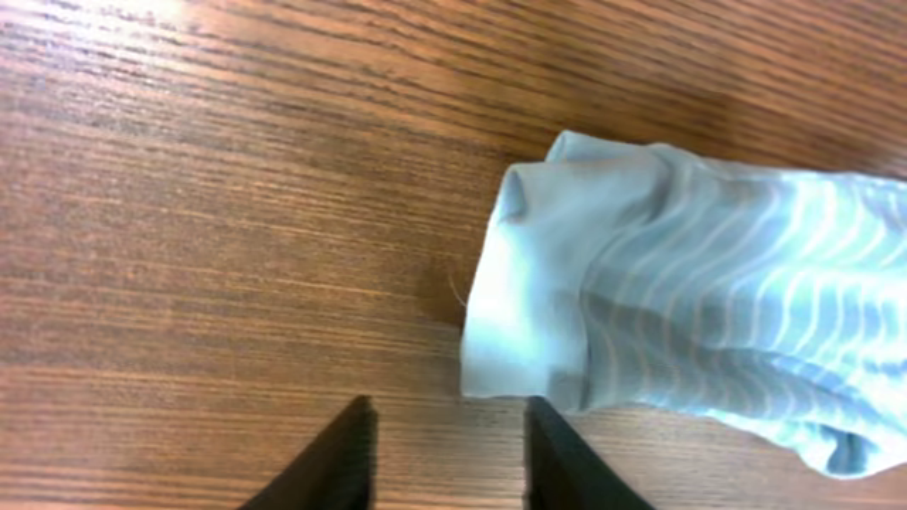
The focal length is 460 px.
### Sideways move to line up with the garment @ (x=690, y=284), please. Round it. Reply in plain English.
For the garment: 3 inches to the right.

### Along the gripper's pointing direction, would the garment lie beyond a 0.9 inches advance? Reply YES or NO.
YES

